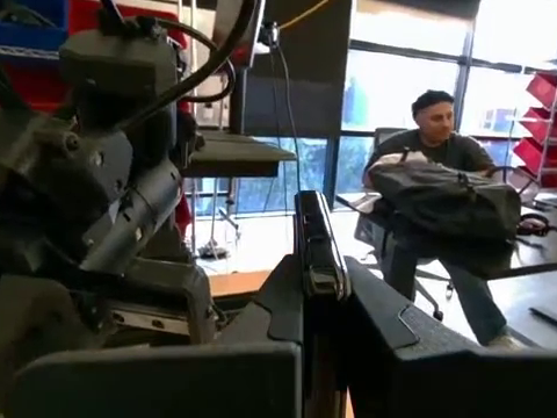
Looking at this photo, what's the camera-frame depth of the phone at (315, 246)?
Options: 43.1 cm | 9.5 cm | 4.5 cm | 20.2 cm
9.5 cm
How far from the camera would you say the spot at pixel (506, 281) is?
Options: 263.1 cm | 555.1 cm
263.1 cm
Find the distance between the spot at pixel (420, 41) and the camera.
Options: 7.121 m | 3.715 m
3.715 m
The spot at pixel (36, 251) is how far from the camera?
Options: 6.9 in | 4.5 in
6.9 in
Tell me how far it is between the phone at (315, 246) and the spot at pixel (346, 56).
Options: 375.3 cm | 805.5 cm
375.3 cm
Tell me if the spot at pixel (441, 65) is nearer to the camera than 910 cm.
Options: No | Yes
Yes
